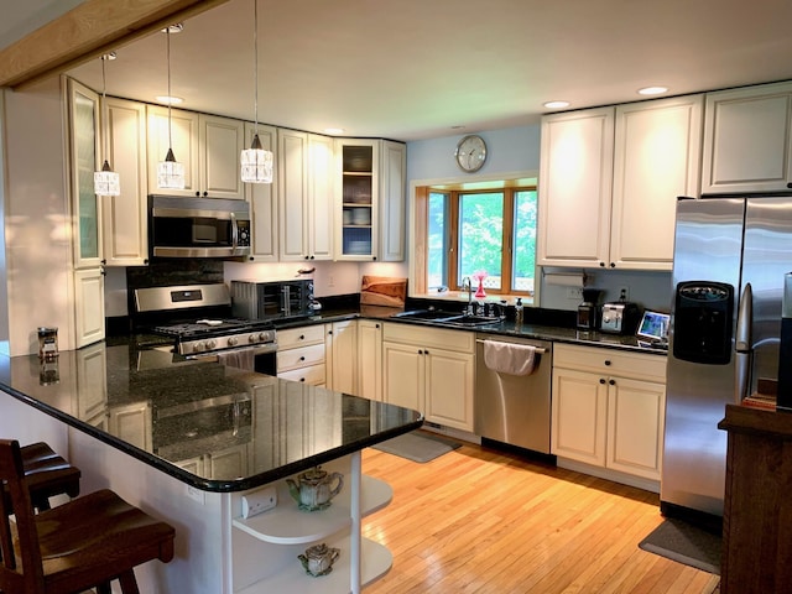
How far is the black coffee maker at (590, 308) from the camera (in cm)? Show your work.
Endpoints: (594, 287), (584, 329)
True span ≈ 29.7 cm
Span in pixels = √((594 - 584)² + (329 - 287)²) = 43 px
Focal length ≈ 600 px
Depth = focal length · true span / span in pixels = 600 · 29.7 / 43 = 414.4 cm
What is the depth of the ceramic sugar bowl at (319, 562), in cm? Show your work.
Endpoints: (297, 556), (339, 556)
True span ≈ 12.6 cm
Span in pixels = 339 - 297 = 42 px
Depth = focal length · true span / span in pixels = 600 · 12.6 / 42 = 180.0 cm
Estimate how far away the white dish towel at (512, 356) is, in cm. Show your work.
Endpoints: (483, 355), (535, 362)
True span ≈ 34.6 cm
Span in pixels = √((535 - 483)² + (362 - 355)²) = 52 px
Depth = focal length · true span / span in pixels = 600 · 34.6 / 52 = 399.2 cm
